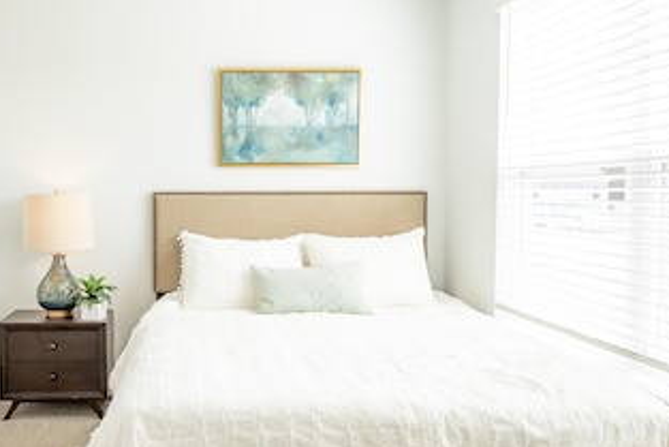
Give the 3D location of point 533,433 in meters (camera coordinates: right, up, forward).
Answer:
(0.54, -0.58, 1.82)

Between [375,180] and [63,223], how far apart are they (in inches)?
72.9

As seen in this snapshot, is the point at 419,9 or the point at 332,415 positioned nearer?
the point at 332,415

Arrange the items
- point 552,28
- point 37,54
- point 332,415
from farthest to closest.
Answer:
point 37,54
point 552,28
point 332,415

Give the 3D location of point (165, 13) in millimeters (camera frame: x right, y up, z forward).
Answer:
(-1033, 1278, 3420)

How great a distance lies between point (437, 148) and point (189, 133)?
1530 millimetres

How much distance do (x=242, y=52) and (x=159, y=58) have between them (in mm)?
510

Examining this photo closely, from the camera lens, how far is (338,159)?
11.9 feet

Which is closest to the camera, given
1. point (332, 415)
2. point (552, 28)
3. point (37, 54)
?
point (332, 415)

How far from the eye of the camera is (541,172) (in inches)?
113

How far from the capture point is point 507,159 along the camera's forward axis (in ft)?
10.3

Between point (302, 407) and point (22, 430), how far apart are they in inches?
80.3

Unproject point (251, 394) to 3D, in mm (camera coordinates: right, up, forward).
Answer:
(-261, -508, 1811)

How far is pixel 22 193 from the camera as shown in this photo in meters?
3.39

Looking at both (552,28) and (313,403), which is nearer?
(313,403)

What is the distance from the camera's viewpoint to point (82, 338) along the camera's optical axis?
122 inches

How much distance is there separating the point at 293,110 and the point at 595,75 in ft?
5.52

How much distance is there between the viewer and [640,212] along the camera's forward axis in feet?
7.47

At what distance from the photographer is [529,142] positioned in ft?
9.76

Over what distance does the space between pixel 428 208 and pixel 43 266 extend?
7.82 feet

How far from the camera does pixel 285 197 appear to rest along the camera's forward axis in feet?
11.8

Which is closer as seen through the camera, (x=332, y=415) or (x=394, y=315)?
(x=332, y=415)

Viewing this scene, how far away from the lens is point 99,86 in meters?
3.40
